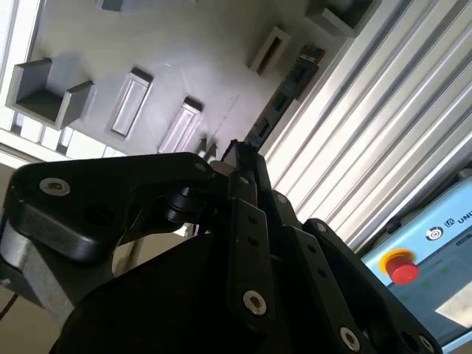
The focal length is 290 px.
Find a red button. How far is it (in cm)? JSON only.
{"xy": [402, 271], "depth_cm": 29.6}
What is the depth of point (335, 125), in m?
0.274
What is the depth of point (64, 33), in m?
0.219
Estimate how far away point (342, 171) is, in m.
0.298
